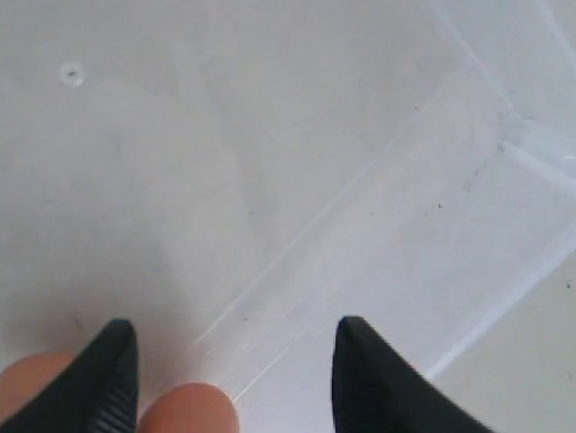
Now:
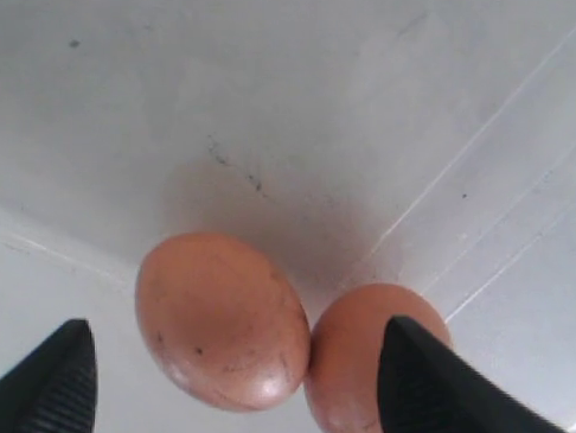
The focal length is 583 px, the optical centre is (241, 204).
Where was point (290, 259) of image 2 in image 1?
hidden
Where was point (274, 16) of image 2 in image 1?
[132, 239]
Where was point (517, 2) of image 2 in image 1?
[274, 243]
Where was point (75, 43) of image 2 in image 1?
out of view
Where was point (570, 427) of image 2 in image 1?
out of view
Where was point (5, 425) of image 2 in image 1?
on the gripper
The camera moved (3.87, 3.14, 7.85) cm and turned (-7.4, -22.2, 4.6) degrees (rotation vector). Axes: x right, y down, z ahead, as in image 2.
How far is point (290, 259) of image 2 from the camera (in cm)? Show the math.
In image 1: hidden, so can't triangulate
Depth by eye ≈ 19.0 cm
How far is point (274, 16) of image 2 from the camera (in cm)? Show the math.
In image 1: (132, 239)
Lens distortion: small
Corrected for the turn = (132, 239) rotated by (7.4, 22.2, -4.6) degrees = (361, 162)
Shift in y = 162 − 16 = 146 px
Pixels from centre = 162 − 204 = -42 px
Depth = (focal length × move down − pixels from centre × move ahead) ÷ shift = (583 × 3.14 − (-42) × 7.85) ÷ 146 = (1830.62 − (-329.7)) ÷ 146 = 2160.32 ÷ 146 = 14.8 cm
